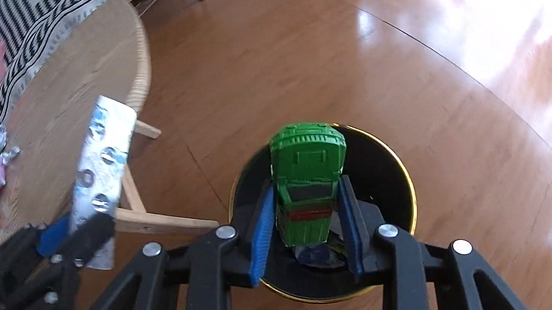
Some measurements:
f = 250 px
Q1. which of the black bin and the green toy car does the camera see from farther away
A1. The black bin

Q2. 0.5 inches wide hole, the green toy car pass or not
A2. No

